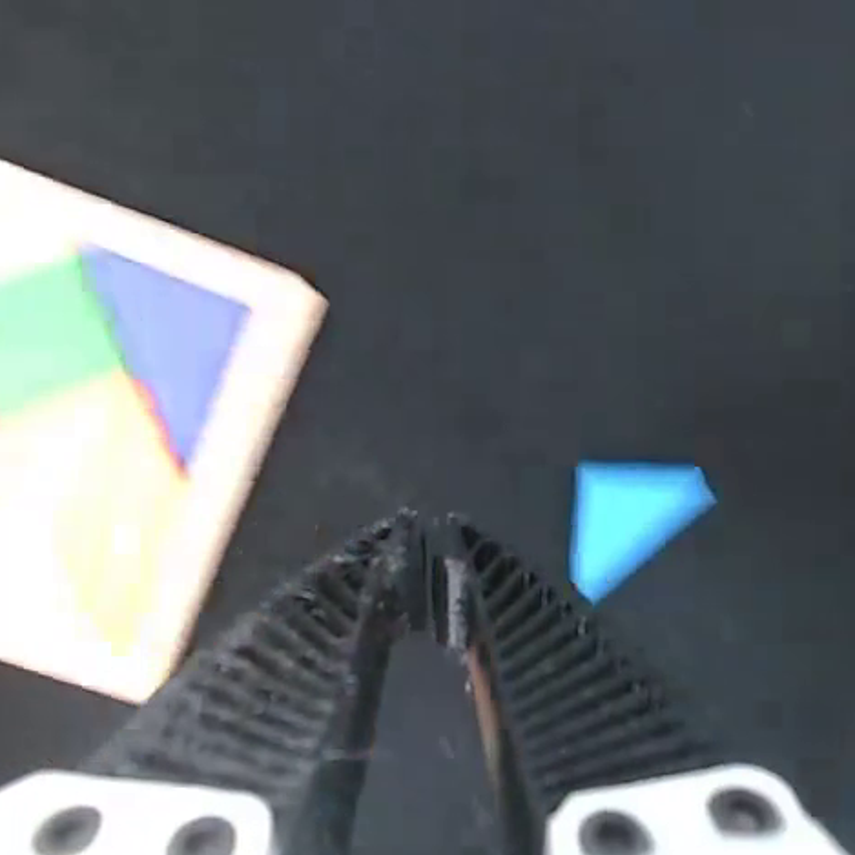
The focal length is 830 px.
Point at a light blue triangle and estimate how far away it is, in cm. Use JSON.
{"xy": [633, 505], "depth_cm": 22.7}
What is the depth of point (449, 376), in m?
0.23
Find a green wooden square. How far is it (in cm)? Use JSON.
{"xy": [35, 329], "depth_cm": 21.0}
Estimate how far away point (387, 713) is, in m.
0.23
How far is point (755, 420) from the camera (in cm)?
23.8
